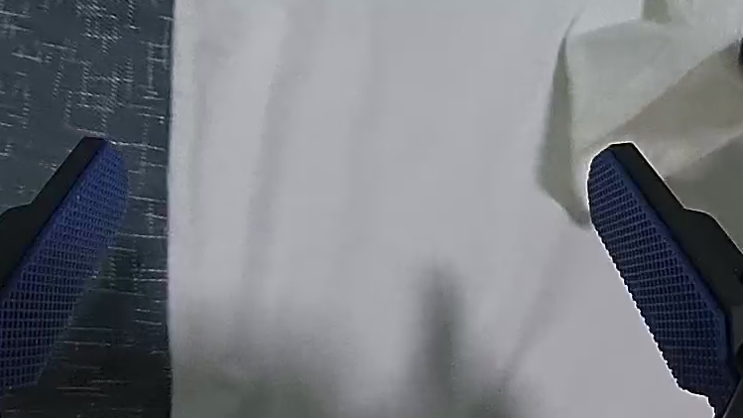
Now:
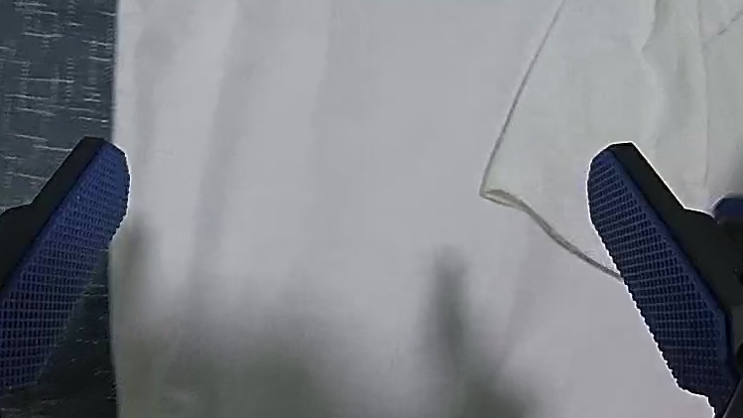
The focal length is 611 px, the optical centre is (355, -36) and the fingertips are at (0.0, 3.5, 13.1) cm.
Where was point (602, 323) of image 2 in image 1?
[608, 321]
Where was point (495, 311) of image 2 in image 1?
[515, 307]
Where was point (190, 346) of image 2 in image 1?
[239, 342]
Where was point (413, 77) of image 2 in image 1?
[443, 85]
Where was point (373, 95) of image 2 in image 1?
[407, 102]
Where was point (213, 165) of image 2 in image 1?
[263, 166]
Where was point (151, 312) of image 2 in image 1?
[205, 309]
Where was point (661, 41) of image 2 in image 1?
[671, 51]
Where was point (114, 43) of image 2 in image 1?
[171, 46]
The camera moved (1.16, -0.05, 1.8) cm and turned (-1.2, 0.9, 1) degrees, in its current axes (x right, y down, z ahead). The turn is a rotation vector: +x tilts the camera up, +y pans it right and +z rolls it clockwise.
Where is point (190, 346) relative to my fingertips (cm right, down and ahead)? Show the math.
Match in image 1: (239, 342)
Lens distortion: too large to triangulate
Depth by eye ≈ 14.5 cm
Right of the camera ≈ -4.7 cm
Down from the camera ≈ 10.9 cm
From the fingertips = (right, down, depth) − fingertips = (-4.7, 10.9, 14.5) − (0.0, 3.5, 13.1) = (-4.7, 7.4, 1.4) cm
If I closed now, would that point be between the fingertips? no
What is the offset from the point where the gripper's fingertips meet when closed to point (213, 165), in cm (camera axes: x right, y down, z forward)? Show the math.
Match in image 1: (263, 166)
Lens distortion: too large to triangulate
Depth by eye ≈ 18.0 cm
Right of the camera ≈ -4.4 cm
Down from the camera ≈ 6.3 cm
From the fingertips = (right, down, depth) − fingertips = (-4.4, 6.3, 18.0) − (0.0, 3.5, 13.1) = (-4.4, 2.8, 4.9) cm
If I closed now, would that point be between the fingertips? no
